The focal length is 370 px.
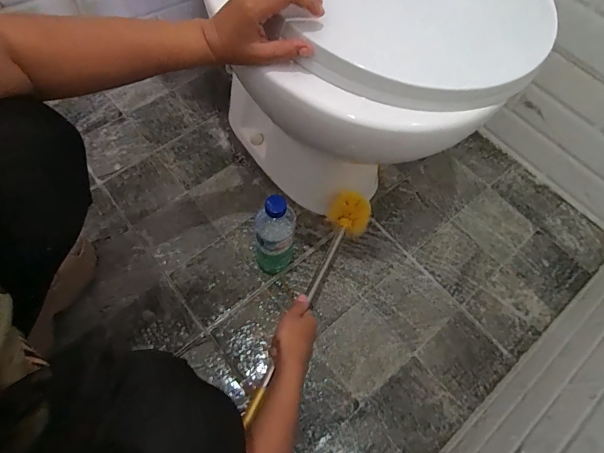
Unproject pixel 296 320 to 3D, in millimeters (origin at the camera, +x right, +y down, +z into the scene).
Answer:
(-10, 136, 539)

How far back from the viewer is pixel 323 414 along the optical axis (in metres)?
0.63

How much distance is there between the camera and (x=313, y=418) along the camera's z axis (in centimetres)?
62.6

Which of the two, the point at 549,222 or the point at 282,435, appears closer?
the point at 282,435

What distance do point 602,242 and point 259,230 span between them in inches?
29.39

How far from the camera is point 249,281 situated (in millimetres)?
721

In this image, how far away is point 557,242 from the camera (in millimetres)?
809

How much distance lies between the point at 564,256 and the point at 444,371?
0.37m

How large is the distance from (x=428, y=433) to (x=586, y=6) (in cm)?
75.3

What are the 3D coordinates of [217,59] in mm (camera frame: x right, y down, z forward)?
(-97, -189, 419)

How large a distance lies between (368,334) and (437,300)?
155 millimetres

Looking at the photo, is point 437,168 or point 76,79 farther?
point 437,168

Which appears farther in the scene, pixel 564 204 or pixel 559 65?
pixel 564 204

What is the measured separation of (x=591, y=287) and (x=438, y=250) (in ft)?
0.92

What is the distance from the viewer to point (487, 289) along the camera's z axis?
75.2 centimetres

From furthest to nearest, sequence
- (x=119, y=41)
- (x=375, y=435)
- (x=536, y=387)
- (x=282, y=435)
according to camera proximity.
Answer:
(x=375, y=435) → (x=536, y=387) → (x=282, y=435) → (x=119, y=41)

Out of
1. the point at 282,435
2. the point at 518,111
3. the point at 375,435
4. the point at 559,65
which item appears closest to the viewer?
the point at 282,435

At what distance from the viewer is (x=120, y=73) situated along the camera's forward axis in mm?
393

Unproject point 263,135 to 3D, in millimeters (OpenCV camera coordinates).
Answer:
(-88, -200, 820)

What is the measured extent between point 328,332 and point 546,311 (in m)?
0.43

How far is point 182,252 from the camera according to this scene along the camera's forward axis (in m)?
0.73

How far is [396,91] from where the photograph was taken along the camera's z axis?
0.41 meters

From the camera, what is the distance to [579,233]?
0.82 m
